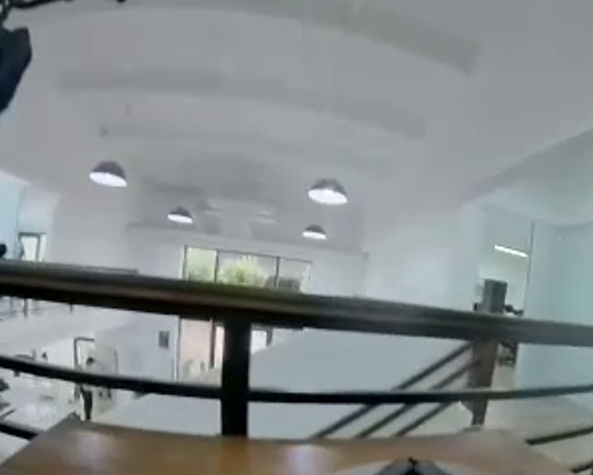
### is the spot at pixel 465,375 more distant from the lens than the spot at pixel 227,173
no

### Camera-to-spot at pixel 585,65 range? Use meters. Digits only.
1.43

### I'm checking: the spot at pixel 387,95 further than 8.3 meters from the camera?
no

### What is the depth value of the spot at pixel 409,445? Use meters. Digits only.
0.50

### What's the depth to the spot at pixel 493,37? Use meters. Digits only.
2.65

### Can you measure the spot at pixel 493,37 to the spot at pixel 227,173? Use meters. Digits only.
5.02

